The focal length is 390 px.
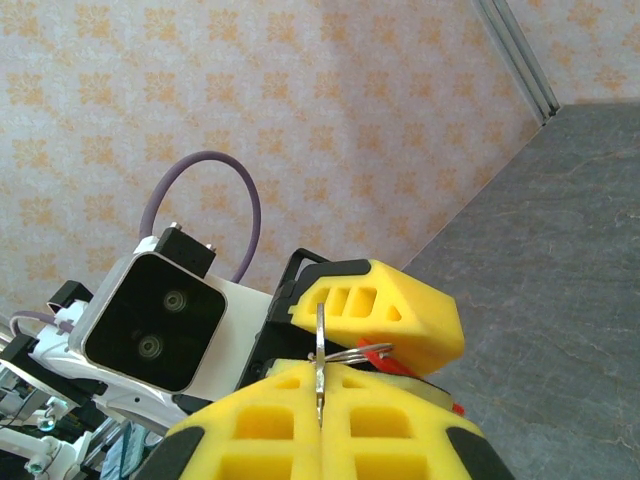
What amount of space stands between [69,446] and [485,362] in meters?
1.33

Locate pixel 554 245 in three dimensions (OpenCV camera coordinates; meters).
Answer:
(0.333, 0.013, 0.560)

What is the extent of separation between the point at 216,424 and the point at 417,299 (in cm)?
6.8

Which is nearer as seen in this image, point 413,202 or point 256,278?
point 256,278

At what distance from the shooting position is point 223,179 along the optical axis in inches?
27.35

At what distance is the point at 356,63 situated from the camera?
2.301 ft

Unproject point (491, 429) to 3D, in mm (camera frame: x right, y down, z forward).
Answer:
(193, 222, 447)

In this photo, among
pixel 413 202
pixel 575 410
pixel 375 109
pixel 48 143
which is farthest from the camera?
pixel 413 202

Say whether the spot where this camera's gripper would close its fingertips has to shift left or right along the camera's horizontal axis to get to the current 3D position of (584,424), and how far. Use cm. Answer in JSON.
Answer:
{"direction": "right", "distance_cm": 26.1}

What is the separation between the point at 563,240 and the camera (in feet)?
1.82

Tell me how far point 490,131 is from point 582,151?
20.4 centimetres

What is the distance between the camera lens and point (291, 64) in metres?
0.67

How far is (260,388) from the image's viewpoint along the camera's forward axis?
0.255ft

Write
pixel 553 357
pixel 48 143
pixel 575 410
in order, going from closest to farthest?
1. pixel 575 410
2. pixel 553 357
3. pixel 48 143

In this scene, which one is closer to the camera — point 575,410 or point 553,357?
point 575,410

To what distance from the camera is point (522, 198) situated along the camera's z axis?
0.67m

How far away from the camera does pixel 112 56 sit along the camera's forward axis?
59.7cm

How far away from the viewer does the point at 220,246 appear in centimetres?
72.8

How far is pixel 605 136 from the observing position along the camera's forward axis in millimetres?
636

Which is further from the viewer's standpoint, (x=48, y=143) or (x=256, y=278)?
(x=256, y=278)

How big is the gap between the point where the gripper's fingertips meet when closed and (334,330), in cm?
3.7

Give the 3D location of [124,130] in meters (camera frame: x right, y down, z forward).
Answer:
(-0.323, -0.172, 0.629)

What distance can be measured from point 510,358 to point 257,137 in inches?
20.59

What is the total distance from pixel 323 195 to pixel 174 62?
0.34 metres

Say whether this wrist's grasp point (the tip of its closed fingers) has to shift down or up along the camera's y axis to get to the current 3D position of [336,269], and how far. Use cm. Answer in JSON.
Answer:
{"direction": "up", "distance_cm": 2.3}

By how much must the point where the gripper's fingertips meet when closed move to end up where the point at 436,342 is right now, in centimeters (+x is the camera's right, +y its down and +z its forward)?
(3.0, -0.7, 1.2)

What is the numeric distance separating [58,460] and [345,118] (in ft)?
4.36
